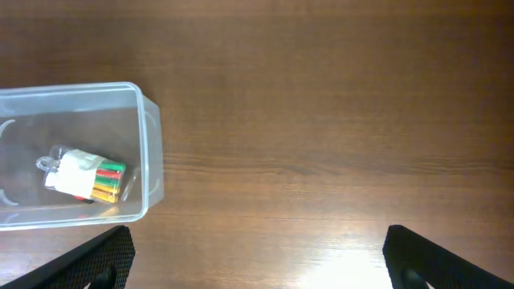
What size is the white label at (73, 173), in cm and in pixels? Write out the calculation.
Real size ~ 6.7 cm
Edges: (66, 193), (82, 151)
Apparent size = sqrt((82 - 66)**2 + (193 - 151)**2) = 45 px
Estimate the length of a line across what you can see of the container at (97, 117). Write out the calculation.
Real size ~ 18.7 cm
Edges: (75, 85), (83, 224)
Apparent size = sqrt((83 - 75)**2 + (224 - 85)**2) = 139 px
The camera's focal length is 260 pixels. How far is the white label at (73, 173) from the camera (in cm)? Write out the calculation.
Depth = focal length * real size / apparent size = 260 * 6.7 / 45 = 38.7 cm
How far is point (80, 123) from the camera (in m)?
0.45
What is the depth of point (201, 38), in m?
0.45
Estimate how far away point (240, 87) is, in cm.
44.8
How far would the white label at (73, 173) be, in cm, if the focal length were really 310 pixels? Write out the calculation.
Depth = focal length * real size / apparent size = 310 * 6.7 / 45 = 46.2 cm
